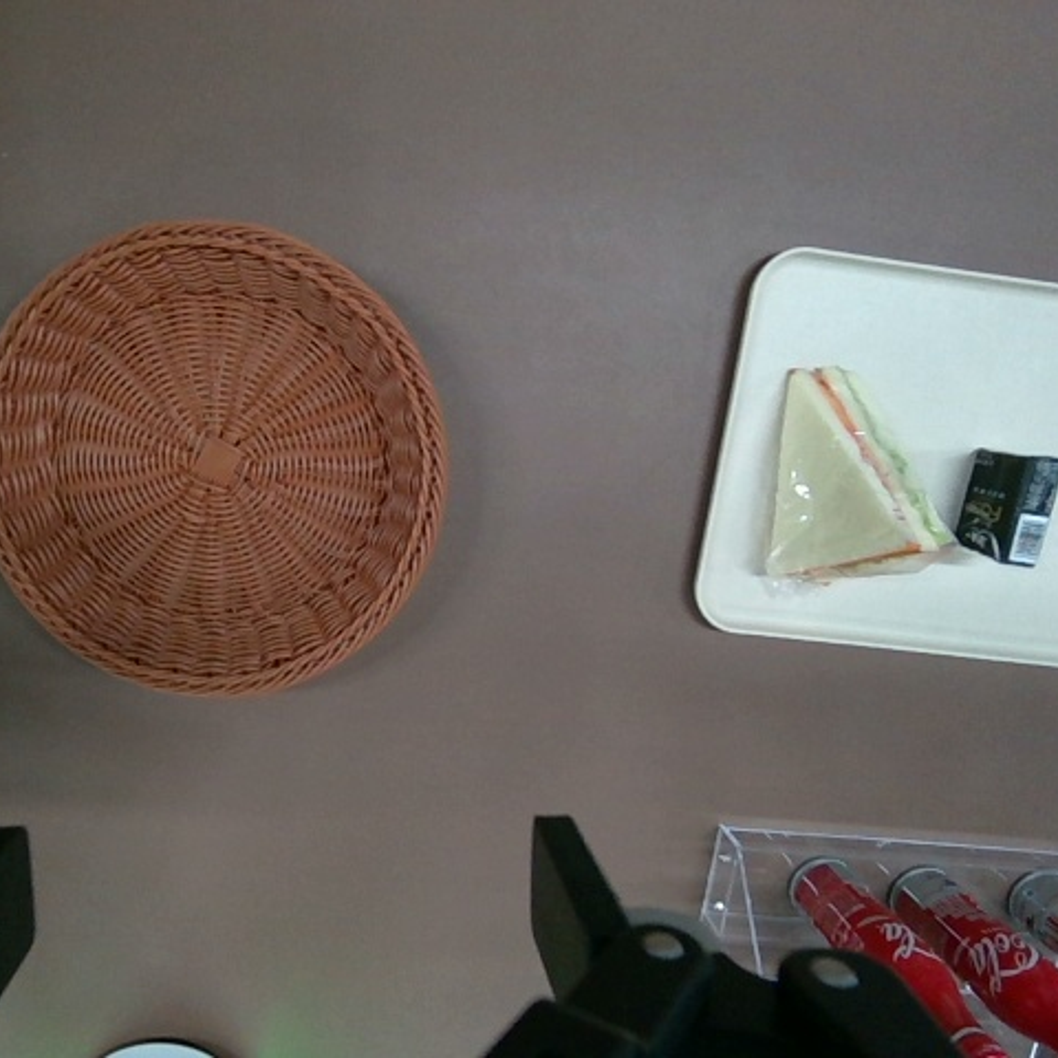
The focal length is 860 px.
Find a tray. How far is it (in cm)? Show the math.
Location: (975, 362)
Edge pixels: (897, 647), (938, 268)
Size in the image = √((938 - 897)² + (647 - 268)²) = 381 px
Real size ≈ 26.7 cm
Depth = focal length × real size / size in the image = 860 × 26.7 / 381 = 60.3 cm
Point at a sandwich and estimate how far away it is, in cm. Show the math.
Location: (856, 516)
Edge pixels: (859, 378), (859, 574)
Size in the image = 574 - 378 = 196 px
Real size ≈ 13.8 cm
Depth = focal length × real size / size in the image = 860 × 13.8 / 196 = 60.6 cm
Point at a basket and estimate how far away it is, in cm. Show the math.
Location: (210, 446)
Edge pixels: (208, 223), (208, 693)
Size in the image = 693 - 223 = 470 px
Real size ≈ 29.2 cm
Depth = focal length × real size / size in the image = 860 × 29.2 / 470 = 53.4 cm
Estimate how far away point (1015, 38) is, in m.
0.547
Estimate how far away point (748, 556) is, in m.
0.607
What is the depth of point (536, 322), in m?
0.569
